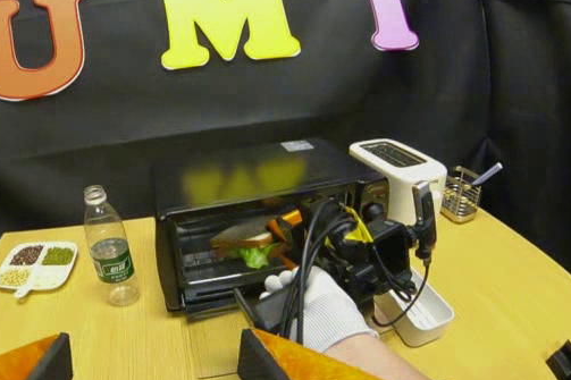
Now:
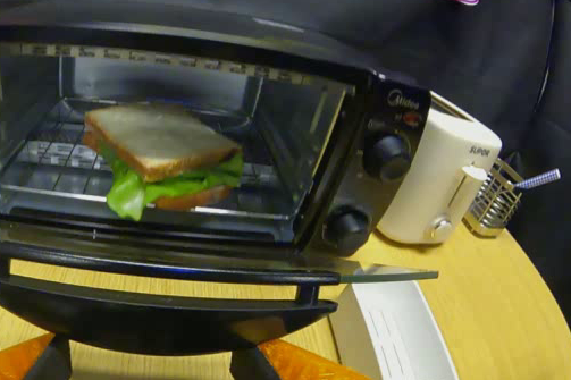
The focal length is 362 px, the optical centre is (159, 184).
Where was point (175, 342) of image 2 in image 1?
moved
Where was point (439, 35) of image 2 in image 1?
[398, 78]
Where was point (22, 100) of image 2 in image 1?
[182, 231]
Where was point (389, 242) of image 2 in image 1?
hidden
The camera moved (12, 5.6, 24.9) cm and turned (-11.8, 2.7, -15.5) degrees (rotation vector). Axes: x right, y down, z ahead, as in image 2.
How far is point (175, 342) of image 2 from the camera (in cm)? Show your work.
Match in image 1: it moved, so can't triangulate
Depth by eye ≈ 10.3 cm
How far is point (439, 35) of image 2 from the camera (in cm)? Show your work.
Match in image 1: (398, 78)
Lens distortion: too large to triangulate
Depth by eye ≈ 51.8 cm
